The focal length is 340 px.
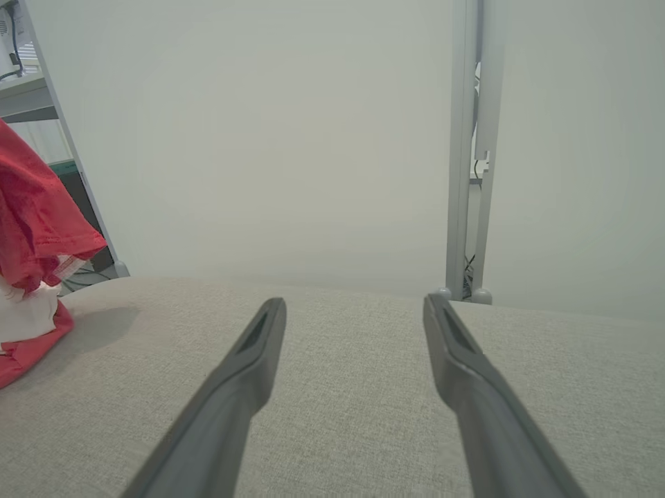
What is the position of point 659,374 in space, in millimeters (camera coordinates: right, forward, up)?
(259, 242, -99)

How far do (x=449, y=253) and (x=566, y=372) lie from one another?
0.413 m

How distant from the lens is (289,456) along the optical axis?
21.0cm

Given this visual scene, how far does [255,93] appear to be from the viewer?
27.34 inches

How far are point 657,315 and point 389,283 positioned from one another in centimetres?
47.5

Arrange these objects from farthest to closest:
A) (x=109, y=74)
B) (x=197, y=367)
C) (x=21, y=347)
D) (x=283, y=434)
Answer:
(x=109, y=74), (x=21, y=347), (x=197, y=367), (x=283, y=434)

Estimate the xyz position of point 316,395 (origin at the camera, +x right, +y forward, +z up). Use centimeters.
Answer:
(-1.3, 25.8, -11.4)

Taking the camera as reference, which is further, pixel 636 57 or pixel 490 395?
pixel 636 57

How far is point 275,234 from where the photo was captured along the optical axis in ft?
2.621

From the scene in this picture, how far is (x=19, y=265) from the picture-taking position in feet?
1.113

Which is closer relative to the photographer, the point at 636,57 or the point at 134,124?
the point at 636,57

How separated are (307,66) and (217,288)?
0.425 metres

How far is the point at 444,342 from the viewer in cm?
8.0

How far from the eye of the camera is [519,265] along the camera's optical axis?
0.611m

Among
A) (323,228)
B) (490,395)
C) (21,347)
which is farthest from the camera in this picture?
(323,228)

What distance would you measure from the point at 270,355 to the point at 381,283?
0.662 meters

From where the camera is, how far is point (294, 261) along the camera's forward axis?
0.804 metres

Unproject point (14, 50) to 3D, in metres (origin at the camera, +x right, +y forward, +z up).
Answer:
(-0.894, 1.001, 0.558)

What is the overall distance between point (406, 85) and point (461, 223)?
0.840ft

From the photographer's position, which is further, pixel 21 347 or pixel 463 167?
pixel 463 167

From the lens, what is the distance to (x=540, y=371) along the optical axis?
259 millimetres

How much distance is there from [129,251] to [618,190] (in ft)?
3.855

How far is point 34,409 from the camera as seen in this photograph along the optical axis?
0.929ft
